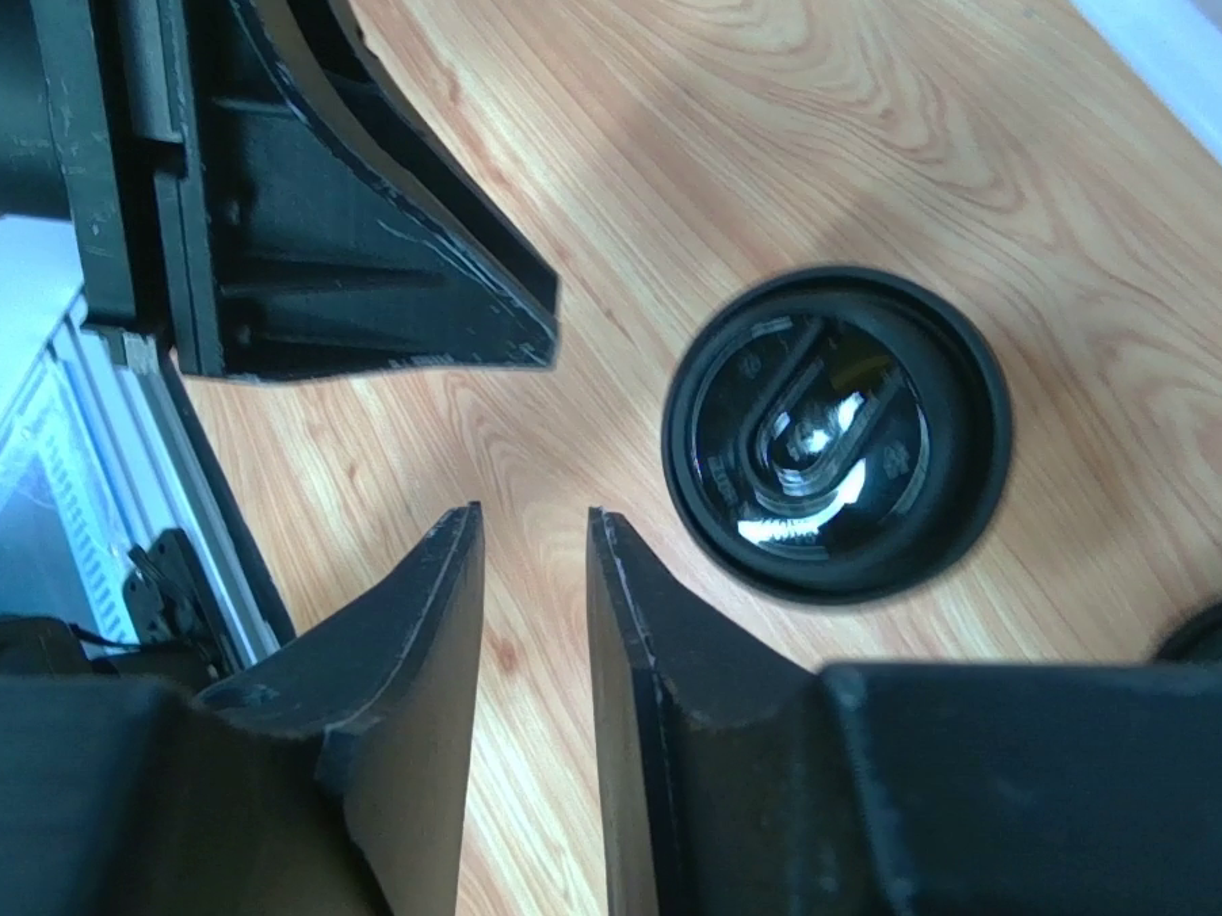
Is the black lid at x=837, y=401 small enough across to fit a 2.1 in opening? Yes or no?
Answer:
no
